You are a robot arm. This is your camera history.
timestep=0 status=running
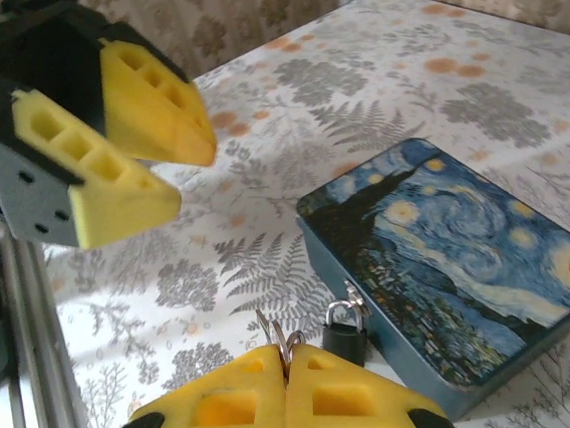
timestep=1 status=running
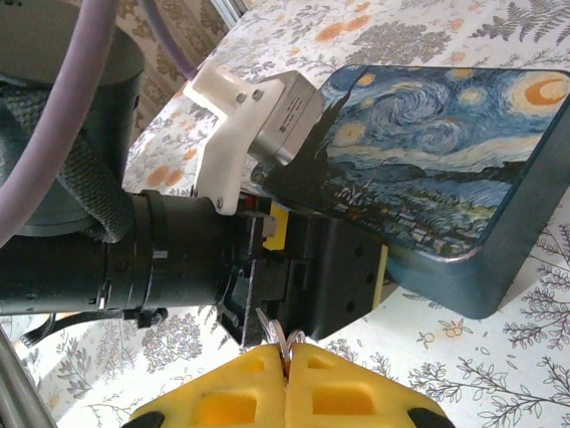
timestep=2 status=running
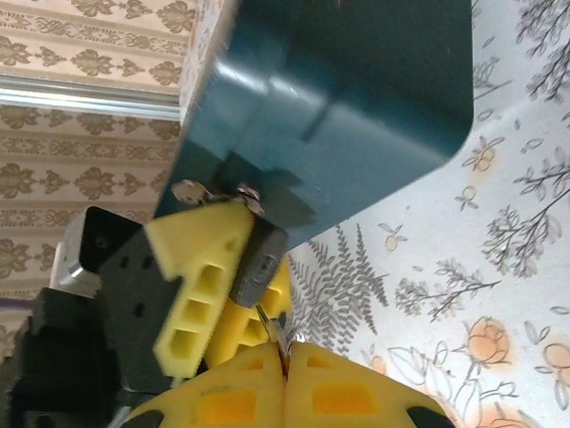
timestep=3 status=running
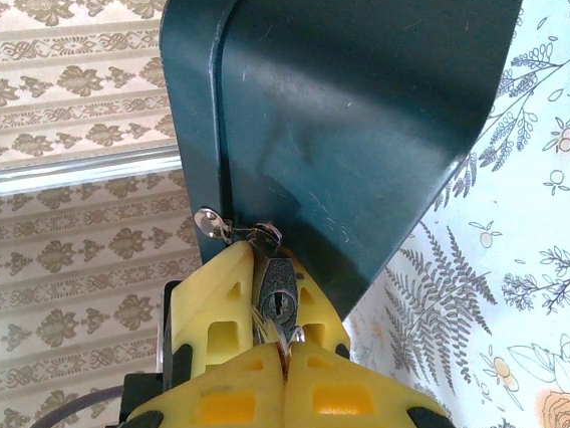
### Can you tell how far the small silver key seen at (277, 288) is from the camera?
121 millimetres

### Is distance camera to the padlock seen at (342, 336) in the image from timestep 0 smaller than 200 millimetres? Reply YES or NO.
NO

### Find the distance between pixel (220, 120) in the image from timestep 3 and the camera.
107 millimetres

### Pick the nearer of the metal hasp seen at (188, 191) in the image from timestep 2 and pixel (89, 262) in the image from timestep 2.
the metal hasp seen at (188, 191) in the image from timestep 2

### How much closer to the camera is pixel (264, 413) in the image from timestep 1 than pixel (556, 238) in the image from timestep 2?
63 millimetres

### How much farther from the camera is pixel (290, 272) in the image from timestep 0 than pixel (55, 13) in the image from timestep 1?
233 millimetres

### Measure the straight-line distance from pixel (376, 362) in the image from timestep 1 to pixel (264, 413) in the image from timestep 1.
199 millimetres

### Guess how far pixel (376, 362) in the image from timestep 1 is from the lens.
243 millimetres

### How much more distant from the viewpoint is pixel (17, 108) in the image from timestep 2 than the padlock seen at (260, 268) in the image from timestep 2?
588 millimetres

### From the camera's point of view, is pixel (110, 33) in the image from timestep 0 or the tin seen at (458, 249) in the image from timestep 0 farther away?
the tin seen at (458, 249) in the image from timestep 0

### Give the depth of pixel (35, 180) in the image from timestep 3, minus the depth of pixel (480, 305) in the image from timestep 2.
656 millimetres

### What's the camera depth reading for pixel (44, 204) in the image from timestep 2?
692 millimetres

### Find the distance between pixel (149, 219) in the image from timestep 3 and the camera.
817 millimetres

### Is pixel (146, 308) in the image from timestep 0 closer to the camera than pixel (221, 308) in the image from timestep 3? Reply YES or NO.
NO

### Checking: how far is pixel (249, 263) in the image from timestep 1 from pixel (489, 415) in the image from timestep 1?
147 millimetres

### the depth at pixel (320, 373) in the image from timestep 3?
75 millimetres

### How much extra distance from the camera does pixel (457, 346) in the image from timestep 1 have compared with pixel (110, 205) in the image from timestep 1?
98 millimetres

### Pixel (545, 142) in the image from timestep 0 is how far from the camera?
404 millimetres

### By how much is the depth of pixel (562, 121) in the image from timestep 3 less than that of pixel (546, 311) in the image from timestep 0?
70 millimetres

